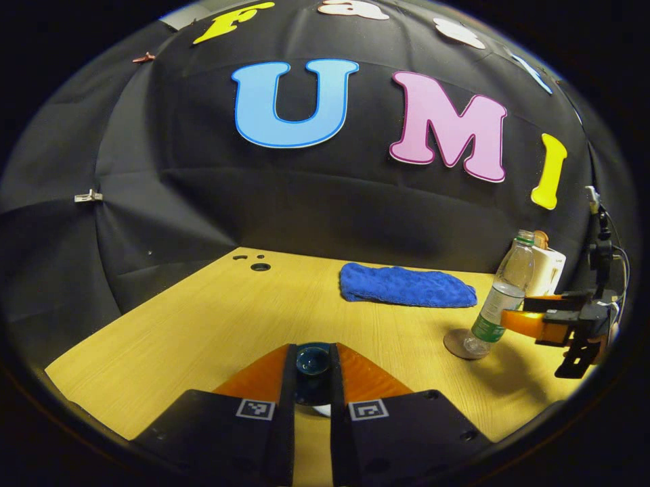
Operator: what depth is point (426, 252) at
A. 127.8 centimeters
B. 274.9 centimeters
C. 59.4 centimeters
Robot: C.
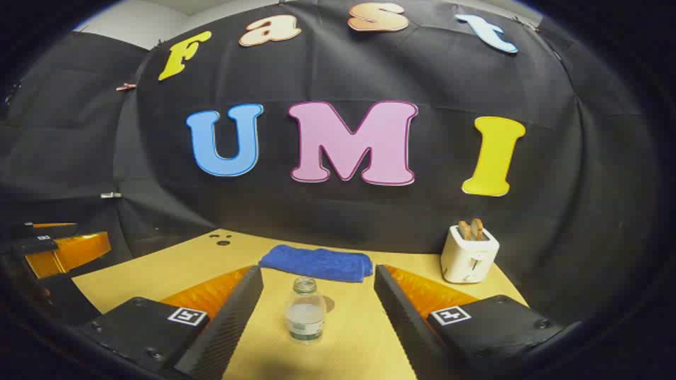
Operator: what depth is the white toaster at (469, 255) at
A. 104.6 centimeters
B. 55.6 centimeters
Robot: B.
